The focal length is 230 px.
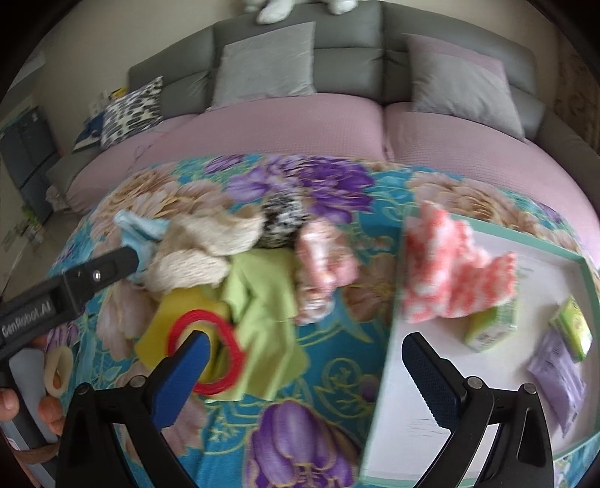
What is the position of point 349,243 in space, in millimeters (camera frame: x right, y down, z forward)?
(45, -21, 224)

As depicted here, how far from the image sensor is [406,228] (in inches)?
7.47

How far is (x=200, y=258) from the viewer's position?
0.478ft

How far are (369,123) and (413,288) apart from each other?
0.49m

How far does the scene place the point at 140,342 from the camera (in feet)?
0.49

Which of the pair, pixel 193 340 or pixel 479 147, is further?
pixel 479 147

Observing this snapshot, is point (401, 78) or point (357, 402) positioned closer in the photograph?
point (357, 402)

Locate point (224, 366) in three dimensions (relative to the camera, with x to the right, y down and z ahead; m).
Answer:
(-0.059, 0.075, 0.152)

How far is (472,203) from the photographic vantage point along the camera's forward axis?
9.63 inches

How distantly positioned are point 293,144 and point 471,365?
0.42 m

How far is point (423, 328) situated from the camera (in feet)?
0.53

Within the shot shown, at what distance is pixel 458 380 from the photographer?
0.06m

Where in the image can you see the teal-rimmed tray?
(417, 388)

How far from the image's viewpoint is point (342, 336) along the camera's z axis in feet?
0.56

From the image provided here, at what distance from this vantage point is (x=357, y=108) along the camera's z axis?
541 mm

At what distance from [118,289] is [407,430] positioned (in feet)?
1.11

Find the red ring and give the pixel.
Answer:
(236, 358)

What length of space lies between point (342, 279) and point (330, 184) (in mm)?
162

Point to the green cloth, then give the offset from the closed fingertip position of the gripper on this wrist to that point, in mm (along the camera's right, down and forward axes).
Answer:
(262, 318), offset (-32, 3, 38)

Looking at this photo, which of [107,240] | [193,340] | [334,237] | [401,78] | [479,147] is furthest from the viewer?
[401,78]
